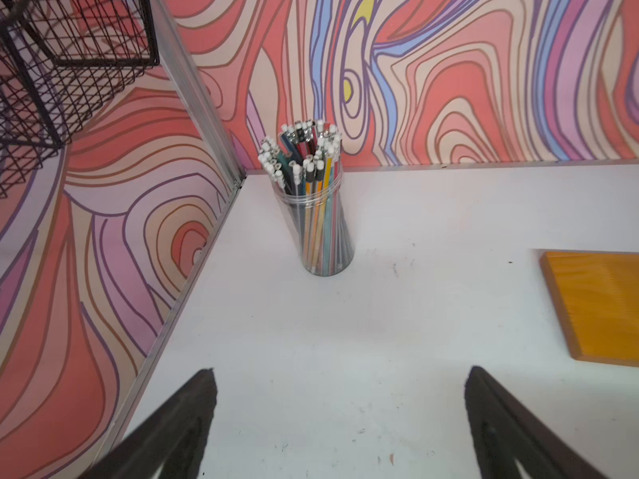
how far away is the bare bench at (362, 332) from the camera in this shot
Roughly is fine. Spell it out. Answer: Thirteen inches
Tell me the distance between the camera and the surface at (383, 391). Roughly is fine. Spell it out. Answer: Twelve inches
Could you estimate how far the surface at (364, 143) is from the camera? Roughly is fine. Spell it out. Answer: Twenty inches
Let me know the depth of the surface at (242, 312). Roughly is fine. Spell it out. Answer: Fifteen inches
